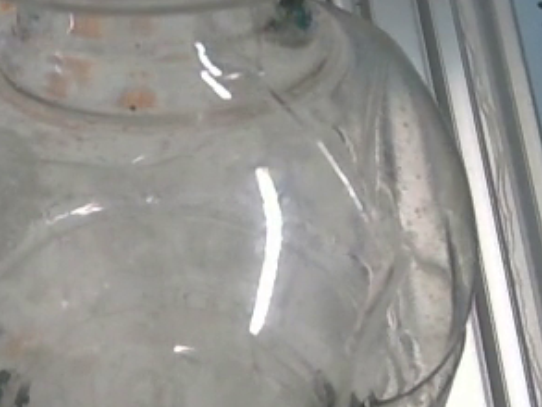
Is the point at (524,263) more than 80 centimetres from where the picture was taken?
nope
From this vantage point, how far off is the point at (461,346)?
roughly 33.8 centimetres
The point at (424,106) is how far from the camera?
roughly 37.6 centimetres
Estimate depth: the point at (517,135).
roughly 37.7 centimetres
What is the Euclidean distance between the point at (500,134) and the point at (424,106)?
roughly 3.9 centimetres
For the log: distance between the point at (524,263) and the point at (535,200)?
roughly 3.2 centimetres
